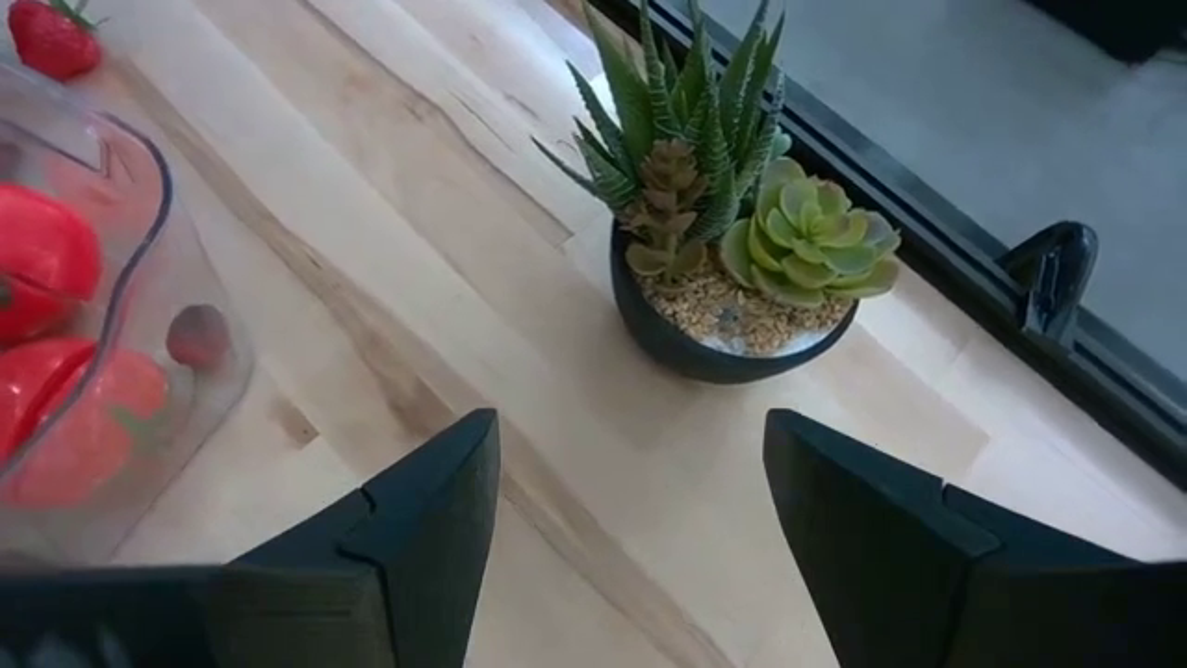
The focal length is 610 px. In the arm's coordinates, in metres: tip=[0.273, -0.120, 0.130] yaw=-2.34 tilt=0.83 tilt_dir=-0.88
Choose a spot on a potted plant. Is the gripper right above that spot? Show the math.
Potted plant: pixel (748, 253)
Where the gripper would land: (572, 541)
Error right in the picture: about 0.056 m
Error up in the picture: about 0.093 m
Picture right, in the arm's axes = (cos(yaw), sin(yaw)) = (cos(-2.34), sin(-2.34)) = (-0.696, -0.718)
Picture up, in the arm's axes = (-sin(yaw), cos(yaw)) = (0.718, -0.696)
Move = error right * picture right + error up * picture up = 0.056 * (-0.696, -0.718) + 0.093 * (0.718, -0.696) = (0.028, -0.105) m
Target = tip + move = (0.273, -0.120) + (0.028, -0.105) = (0.301, -0.225) m
Length of the move = sqrt(0.028^2 + (-0.105)^2) = 0.109 m
Lined up (within 0.02 m)? 0.109 >= 0.02, so no
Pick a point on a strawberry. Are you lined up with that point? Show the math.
Strawberry: pixel (56, 43)
Where the gripper would land: (572, 541)
Error right in the picture: about -0.241 m
Error up in the picture: about 0.203 m
Picture right, in the arm's axes = (cos(yaw), sin(yaw)) = (cos(-2.34), sin(-2.34)) = (-0.696, -0.718)
Picture up, in the arm's axes = (-sin(yaw), cos(yaw)) = (0.718, -0.696)
Move = error right * picture right + error up * picture up = -0.241 * (-0.696, -0.718) + 0.203 * (0.718, -0.696) = (0.313, 0.032) m
Target = tip + move = (0.273, -0.120) + (0.313, 0.032) = (0.586, -0.088) m
Length of the move = sqrt(0.313^2 + 0.032^2) = 0.315 m
Lined up (within 0.02 m)? 0.315 >= 0.02, so no
